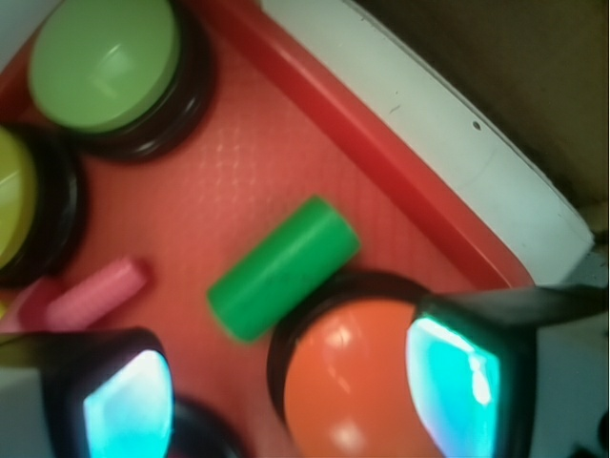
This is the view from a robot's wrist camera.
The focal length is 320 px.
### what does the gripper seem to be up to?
probably picking up or placing small objects

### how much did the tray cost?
can't tell the price from a photo.

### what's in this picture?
a close-up of a red tray holding a green cylinder, a pink piece and some round colored domes with black bases, with gripper fingers showing at the bottom.

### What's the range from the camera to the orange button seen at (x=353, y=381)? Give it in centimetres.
11.0 cm.

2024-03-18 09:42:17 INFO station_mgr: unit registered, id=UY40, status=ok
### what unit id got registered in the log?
the registered id is UY40.

